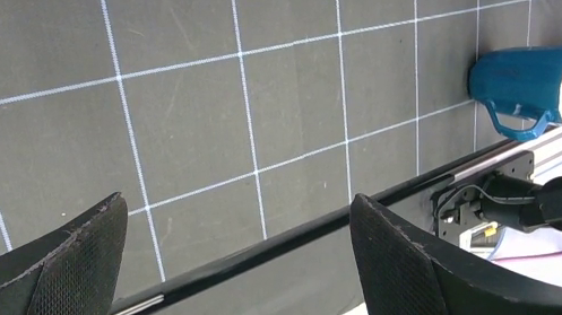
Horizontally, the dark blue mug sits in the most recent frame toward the right.
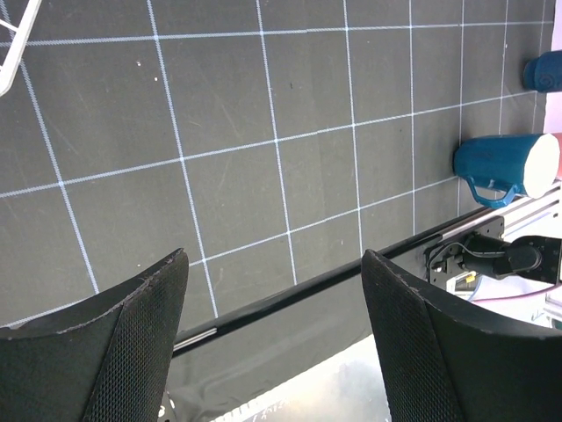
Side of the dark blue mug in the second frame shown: right.
